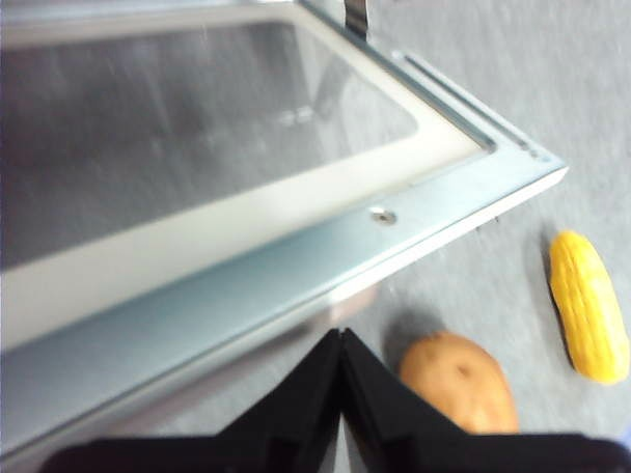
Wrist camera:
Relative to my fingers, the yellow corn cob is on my right.
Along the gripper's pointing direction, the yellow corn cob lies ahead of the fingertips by 9.1 inches.
